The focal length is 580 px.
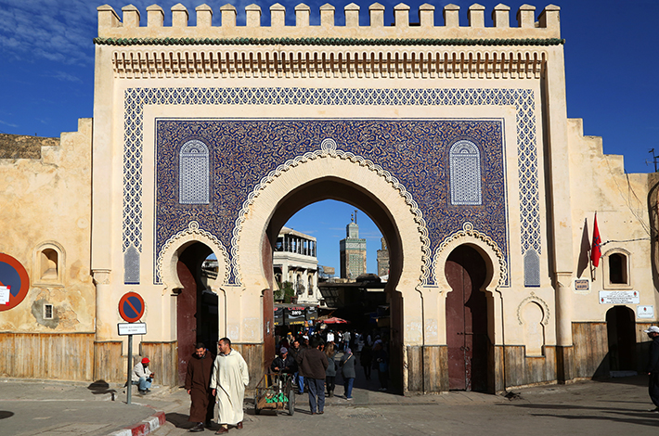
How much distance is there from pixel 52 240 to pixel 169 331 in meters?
3.00

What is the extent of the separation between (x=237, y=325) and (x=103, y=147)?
449cm

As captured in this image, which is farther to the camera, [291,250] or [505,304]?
[291,250]

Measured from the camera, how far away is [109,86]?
11898mm

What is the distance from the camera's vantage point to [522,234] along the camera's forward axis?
38.6 ft

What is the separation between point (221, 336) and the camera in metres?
11.5

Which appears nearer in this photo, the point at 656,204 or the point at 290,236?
the point at 656,204

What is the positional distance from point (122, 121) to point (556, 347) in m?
9.91

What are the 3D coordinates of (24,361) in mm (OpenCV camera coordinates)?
(-6016, 2829, 11461)

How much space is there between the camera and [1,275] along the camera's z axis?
5801 millimetres

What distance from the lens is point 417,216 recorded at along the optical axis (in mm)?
11820

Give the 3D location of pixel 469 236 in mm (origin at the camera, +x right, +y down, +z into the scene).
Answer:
(2831, 367, 11773)

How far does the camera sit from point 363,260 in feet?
239

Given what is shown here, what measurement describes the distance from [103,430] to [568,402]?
287 inches

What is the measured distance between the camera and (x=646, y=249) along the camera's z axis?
1187 centimetres

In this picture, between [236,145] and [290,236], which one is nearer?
[236,145]

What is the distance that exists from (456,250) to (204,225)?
17.3 ft

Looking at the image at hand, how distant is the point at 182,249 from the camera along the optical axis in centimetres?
1195

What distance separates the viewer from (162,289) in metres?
11.6

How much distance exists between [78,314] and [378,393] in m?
6.29

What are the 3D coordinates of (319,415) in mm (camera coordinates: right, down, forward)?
(-154, 3125, 9203)
